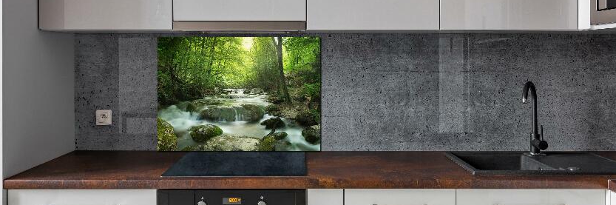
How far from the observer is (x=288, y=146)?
8.32 feet

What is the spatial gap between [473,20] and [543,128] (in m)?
0.76

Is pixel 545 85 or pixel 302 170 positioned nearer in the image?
pixel 302 170

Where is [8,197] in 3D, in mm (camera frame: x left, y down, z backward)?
(1074, 342, -1867)

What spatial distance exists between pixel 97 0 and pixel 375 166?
1311mm

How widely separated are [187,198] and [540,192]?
1.25 m

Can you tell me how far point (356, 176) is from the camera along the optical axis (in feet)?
6.19

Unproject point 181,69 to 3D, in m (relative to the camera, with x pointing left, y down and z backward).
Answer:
(0.61, -0.16, -2.51)

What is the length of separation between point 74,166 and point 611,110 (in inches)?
96.3

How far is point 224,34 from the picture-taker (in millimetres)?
2460

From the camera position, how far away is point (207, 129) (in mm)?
2528

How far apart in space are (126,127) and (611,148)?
235 cm

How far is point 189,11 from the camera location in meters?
2.12

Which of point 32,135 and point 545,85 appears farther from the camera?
point 545,85

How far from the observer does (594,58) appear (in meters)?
2.50

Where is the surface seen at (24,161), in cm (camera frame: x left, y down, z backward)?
(110, 23, -201)

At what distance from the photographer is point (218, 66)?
2.51 meters

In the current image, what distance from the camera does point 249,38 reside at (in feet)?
8.20

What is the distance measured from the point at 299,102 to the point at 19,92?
1192 millimetres

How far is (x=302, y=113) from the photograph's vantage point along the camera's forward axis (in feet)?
8.30

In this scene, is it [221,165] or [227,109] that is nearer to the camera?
[221,165]
